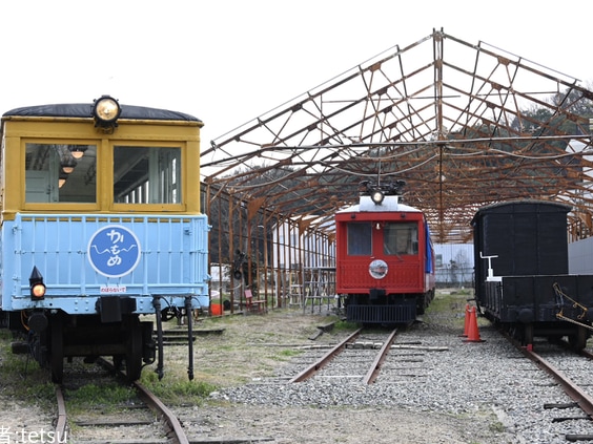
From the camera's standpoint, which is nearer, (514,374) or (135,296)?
(135,296)

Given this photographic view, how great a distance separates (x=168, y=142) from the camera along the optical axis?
28.9ft

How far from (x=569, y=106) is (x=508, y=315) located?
8.68 meters

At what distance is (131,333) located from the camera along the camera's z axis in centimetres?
899

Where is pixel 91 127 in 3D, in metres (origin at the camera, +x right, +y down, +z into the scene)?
(-2.16, -1.00, 8.63)

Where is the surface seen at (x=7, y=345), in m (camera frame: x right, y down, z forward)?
(-5.32, 2.29, 15.05)

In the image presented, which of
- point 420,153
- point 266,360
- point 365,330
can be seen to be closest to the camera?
point 266,360

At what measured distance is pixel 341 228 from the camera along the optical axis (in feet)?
63.7

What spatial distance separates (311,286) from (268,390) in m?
23.3

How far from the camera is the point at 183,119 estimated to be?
8812 mm

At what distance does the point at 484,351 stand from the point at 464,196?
1905 cm

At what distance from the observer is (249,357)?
44.3 feet

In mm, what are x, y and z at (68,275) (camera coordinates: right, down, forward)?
(-2326, 548, 8349)

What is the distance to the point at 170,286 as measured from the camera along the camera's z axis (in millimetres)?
8607

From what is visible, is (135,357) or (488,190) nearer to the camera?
(135,357)

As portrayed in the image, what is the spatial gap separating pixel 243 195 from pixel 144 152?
58.6ft

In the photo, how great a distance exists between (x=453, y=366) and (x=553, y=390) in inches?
108

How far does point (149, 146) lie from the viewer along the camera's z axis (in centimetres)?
880

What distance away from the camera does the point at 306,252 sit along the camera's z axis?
41.3 meters

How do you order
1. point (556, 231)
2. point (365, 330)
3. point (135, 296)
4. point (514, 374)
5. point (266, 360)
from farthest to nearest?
point (365, 330) → point (556, 231) → point (266, 360) → point (514, 374) → point (135, 296)

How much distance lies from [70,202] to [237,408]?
2778 mm

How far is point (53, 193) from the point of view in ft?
28.2
